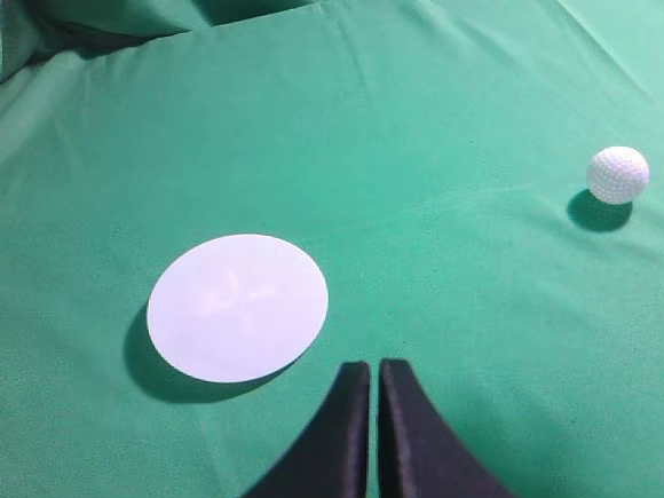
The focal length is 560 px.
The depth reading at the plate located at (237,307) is 15 inches.
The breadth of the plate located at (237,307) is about 5 inches.
